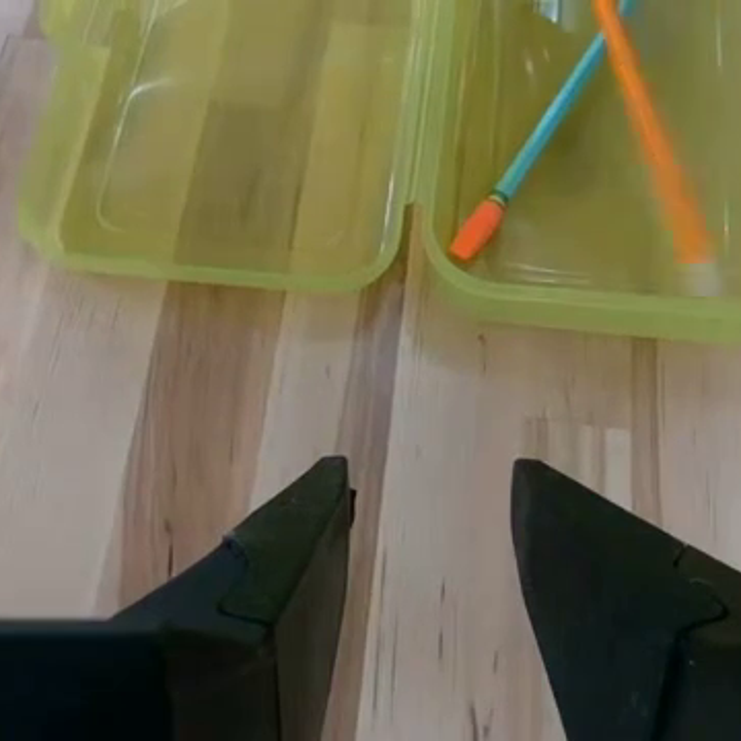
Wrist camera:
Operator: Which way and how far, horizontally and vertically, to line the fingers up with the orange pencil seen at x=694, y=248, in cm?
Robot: 11.4 cm to the right and 1.3 cm up.
